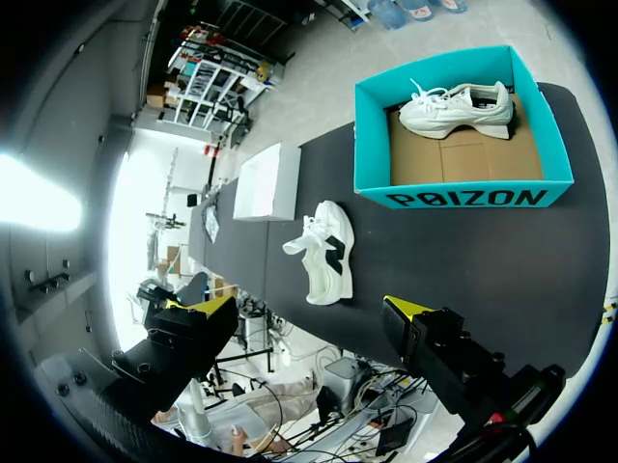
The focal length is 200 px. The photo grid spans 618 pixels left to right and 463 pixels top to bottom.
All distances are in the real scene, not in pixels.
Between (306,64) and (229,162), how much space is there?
8.176ft

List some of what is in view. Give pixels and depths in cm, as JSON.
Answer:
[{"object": "shoe", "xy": [323, 253], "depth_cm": 51.1}, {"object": "shoebox", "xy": [454, 198], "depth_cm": 29.4}]

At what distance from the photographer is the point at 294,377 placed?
1766 millimetres

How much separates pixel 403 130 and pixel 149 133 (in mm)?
5340

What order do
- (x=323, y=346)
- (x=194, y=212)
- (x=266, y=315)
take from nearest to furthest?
1. (x=323, y=346)
2. (x=266, y=315)
3. (x=194, y=212)

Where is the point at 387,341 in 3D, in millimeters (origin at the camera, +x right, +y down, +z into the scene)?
(195, 291, 435)

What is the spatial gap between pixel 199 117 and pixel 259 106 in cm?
209.2

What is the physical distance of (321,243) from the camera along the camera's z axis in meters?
0.51

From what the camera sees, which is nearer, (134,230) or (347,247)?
(347,247)

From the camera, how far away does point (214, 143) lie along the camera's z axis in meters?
4.40

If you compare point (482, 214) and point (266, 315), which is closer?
point (482, 214)

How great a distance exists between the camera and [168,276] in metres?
3.47

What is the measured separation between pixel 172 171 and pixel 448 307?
4471mm

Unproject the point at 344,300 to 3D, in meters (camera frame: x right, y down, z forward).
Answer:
(0.095, 0.209, 0.555)

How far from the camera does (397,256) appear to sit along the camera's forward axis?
1.490ft

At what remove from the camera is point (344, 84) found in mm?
1704

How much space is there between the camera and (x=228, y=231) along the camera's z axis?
1.29m

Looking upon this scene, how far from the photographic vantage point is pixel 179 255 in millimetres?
3681
